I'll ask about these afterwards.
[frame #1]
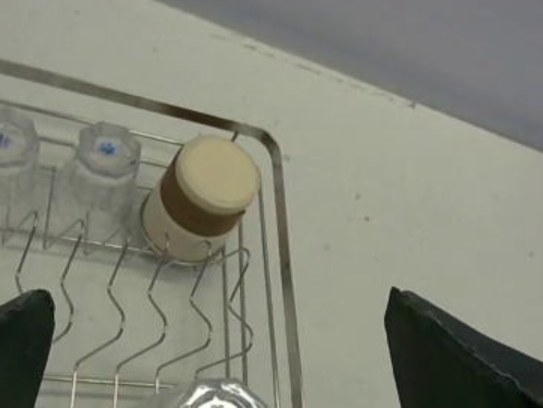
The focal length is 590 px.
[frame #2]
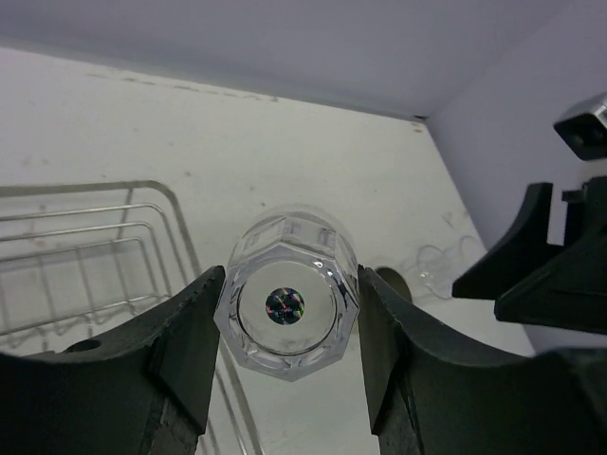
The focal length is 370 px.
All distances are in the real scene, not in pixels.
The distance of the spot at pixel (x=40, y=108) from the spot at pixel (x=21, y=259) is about 7.1 inches.
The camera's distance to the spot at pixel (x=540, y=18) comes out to 28.5 inches.
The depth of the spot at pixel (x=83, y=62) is 18.3 inches.
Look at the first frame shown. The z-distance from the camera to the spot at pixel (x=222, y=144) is 17.4 inches.
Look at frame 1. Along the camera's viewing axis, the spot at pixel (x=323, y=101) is 27.7 inches out.
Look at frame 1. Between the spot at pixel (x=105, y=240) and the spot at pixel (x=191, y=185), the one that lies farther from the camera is the spot at pixel (x=105, y=240).
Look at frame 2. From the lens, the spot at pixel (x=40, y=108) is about 16.0 inches away.
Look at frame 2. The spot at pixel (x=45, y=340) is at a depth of 12.6 inches.
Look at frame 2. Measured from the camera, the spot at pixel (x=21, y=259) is 13.3 inches away.
